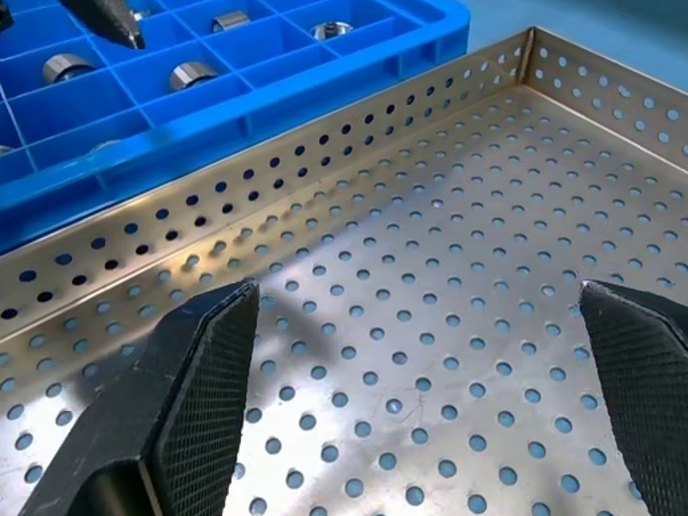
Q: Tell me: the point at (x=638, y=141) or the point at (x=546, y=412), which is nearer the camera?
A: the point at (x=546, y=412)
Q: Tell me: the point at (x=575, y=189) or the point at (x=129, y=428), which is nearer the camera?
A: the point at (x=129, y=428)
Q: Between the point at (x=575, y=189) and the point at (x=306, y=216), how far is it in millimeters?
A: about 145 millimeters
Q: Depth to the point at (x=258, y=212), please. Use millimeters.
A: about 276 millimeters
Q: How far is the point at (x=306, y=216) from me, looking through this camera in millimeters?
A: about 273 millimeters
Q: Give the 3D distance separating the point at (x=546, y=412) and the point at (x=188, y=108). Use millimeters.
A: about 237 millimeters
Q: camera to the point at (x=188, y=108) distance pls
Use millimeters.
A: about 293 millimeters
